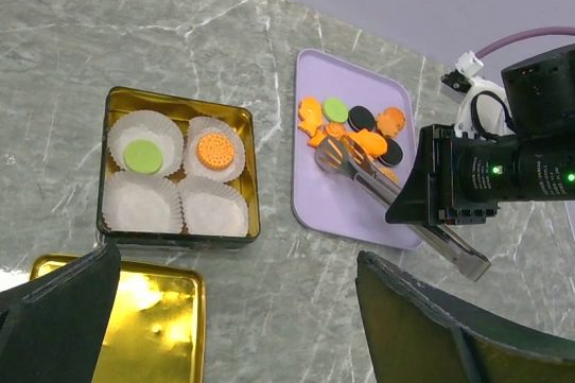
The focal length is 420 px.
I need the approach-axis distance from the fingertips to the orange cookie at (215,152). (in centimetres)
30.1 cm more.
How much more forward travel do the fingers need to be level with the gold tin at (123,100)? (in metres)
0.306 m along the approach axis.
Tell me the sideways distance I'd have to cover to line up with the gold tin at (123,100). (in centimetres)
Roughly 14.4 cm left.
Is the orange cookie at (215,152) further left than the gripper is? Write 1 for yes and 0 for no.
1
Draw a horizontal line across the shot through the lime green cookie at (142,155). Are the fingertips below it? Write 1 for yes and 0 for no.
1.
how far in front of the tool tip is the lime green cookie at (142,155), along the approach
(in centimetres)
26.9 cm along the approach axis.
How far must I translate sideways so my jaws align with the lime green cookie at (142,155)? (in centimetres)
Best guess: 12.5 cm left.
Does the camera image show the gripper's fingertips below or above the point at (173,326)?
In the camera image, the gripper's fingertips are above the point at (173,326).
